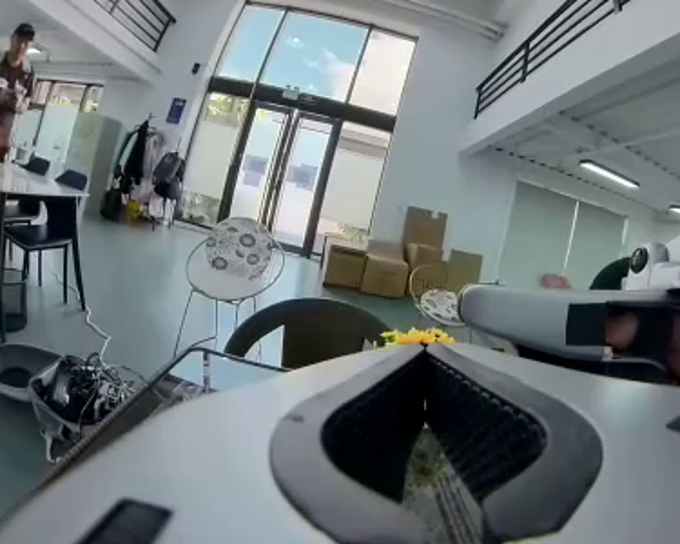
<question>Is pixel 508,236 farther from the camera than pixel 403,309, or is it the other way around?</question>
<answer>pixel 508,236</answer>
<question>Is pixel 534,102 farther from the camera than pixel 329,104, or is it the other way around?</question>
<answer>pixel 329,104</answer>
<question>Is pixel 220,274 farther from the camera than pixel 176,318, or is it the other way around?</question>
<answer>pixel 176,318</answer>
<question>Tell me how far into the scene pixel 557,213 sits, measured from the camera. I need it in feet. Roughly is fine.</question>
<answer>12 feet</answer>
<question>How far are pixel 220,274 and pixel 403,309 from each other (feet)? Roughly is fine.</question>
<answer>7 feet</answer>
